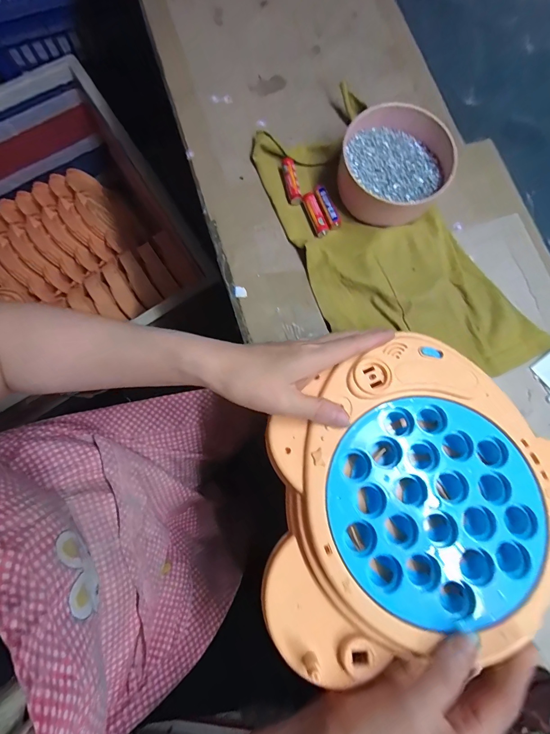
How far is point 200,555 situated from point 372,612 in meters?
0.345

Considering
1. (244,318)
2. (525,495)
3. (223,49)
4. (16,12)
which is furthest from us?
(16,12)

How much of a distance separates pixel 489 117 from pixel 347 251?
26.6 centimetres

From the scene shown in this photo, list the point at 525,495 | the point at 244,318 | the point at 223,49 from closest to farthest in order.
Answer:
the point at 525,495 → the point at 244,318 → the point at 223,49

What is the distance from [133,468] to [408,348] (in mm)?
338

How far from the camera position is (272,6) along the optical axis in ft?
1.383

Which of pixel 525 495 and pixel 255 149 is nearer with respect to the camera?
pixel 525 495

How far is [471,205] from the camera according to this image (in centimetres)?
37.7

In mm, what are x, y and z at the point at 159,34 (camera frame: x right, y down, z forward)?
(-135, -390, 396)

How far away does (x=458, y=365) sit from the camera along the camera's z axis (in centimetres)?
29.8

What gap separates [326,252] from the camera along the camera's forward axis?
1.160ft

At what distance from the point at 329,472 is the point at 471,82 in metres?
0.506

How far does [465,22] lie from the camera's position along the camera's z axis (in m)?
0.436

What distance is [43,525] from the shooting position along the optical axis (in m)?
0.247

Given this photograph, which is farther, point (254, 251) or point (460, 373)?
point (254, 251)

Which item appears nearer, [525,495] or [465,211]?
[525,495]

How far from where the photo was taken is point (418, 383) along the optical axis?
292mm

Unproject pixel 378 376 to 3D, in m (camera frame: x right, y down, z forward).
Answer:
(0.090, 0.008, 0.296)

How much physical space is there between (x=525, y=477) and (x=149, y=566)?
1.318 ft

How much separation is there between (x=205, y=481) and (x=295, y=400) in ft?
1.100

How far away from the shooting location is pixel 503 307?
14.23 inches

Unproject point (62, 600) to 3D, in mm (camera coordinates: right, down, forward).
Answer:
(-144, 158, 228)

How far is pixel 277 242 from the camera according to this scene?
0.364m
